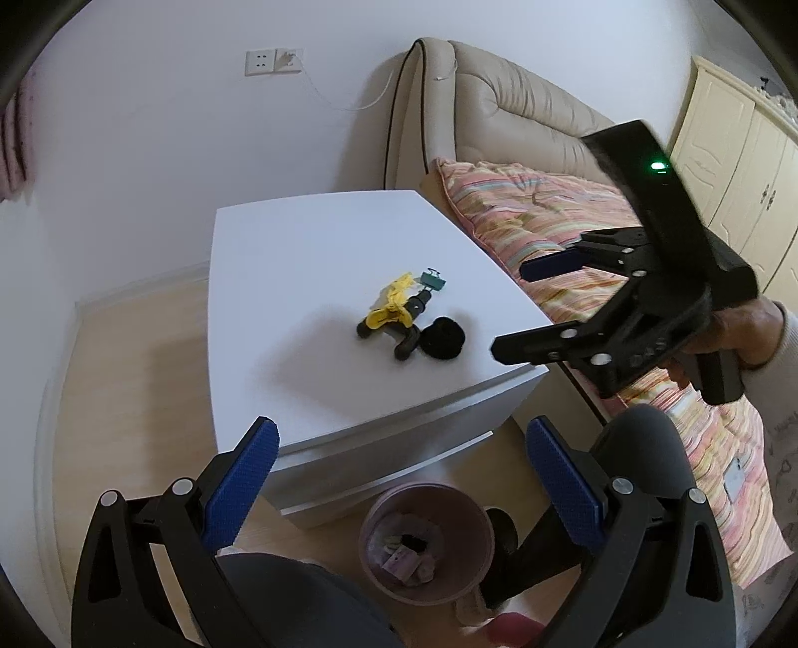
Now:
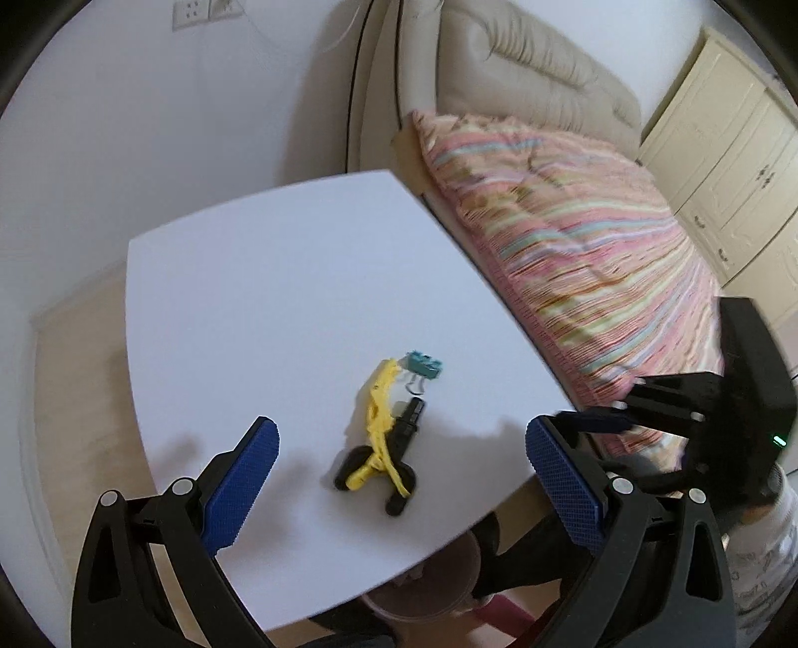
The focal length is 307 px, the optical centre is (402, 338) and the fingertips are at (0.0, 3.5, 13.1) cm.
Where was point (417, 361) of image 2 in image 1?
[429, 274]
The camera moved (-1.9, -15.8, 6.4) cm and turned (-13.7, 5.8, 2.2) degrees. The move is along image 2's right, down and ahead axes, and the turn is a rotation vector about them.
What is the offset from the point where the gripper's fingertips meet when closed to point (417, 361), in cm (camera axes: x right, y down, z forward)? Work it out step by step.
In image 1: (429, 274)
Lens distortion: small
Corrected for the turn = (429, 274) rotated by (13.7, -5.8, -2.2) degrees = (394, 192)
Parallax in y = 192 − 361 = -169 px
Pixels from centre = 192 − 338 = -146 px
Depth = (focal length × move down − pixels from centre × move ahead) / parallax = (307 × (-15.8) − (-146) × 6.4) / (-169) = (-4850.6 − (-934.4)) / (-169) = -3916.2 / (-169) = 23.2 cm
Right of the camera = (x − centre x) × depth / focal length = (417 − 402) × 23.2 / 307 = 1.1 cm
Down from the camera = (y − centre y) × depth / focal length = (361 − 338) × 23.2 / 307 = 1.7 cm
From the fingertips = (right, down, depth) − fingertips = (1.1, 1.7, 23.2) − (0.0, 3.5, 13.1) = (1.1, -1.8, 10.1) cm
Is that point where the fingertips would close? no
